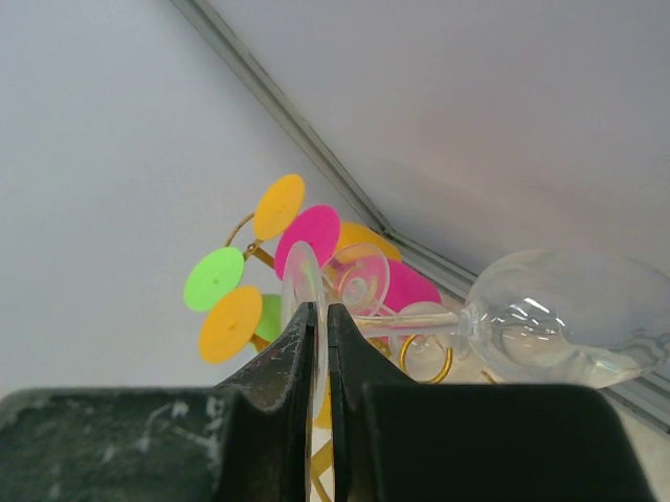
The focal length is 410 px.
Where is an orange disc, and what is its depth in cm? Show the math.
Pixel: (228, 326)
Edges: (201, 354), (261, 294)
Span in pixels = sqrt((261 - 201)^2 + (354 - 294)^2) = 85 px
Actual span: about 7.3 cm
Distance from the camera = focal length * actual span / span in pixels = 410 * 7.3 / 85 = 35.2 cm
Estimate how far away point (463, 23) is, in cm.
26.8
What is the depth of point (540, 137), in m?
0.301
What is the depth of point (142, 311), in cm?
68.5
